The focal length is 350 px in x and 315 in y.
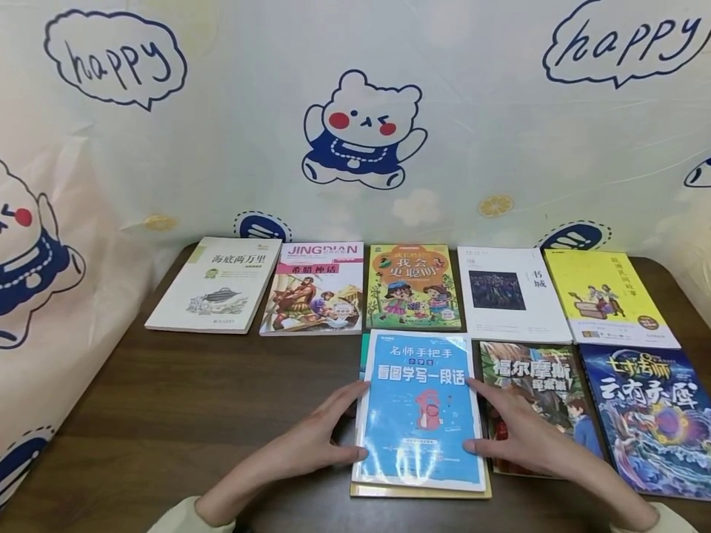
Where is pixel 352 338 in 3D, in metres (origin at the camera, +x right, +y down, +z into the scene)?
(-0.004, 0.132, 0.575)

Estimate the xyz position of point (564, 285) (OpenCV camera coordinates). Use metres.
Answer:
(0.397, 0.040, 0.628)

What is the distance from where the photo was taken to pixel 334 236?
2.436 ft

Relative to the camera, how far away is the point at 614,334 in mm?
549

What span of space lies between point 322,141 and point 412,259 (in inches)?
11.93

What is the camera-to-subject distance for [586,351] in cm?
53.6

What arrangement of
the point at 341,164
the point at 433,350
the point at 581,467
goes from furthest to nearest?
the point at 341,164, the point at 433,350, the point at 581,467

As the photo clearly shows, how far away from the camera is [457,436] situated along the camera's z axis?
1.423ft

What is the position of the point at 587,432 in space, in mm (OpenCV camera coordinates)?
(317, 252, 450)

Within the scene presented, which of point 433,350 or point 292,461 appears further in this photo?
point 433,350

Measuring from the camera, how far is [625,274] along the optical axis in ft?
2.100

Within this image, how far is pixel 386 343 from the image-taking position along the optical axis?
1.763 feet

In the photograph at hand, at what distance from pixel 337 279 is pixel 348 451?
1.118ft

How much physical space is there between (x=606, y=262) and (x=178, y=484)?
0.816m

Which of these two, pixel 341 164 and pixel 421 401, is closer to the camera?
pixel 421 401

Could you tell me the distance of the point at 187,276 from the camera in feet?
2.322

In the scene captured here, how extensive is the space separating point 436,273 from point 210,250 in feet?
1.545

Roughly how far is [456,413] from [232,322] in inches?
15.19

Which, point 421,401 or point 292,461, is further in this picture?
point 421,401

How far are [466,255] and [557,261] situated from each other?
0.601 ft

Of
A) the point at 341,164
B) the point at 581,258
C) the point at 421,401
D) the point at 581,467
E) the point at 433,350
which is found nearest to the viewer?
the point at 581,467

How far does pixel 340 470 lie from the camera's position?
454 millimetres

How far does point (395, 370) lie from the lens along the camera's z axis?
50.3cm
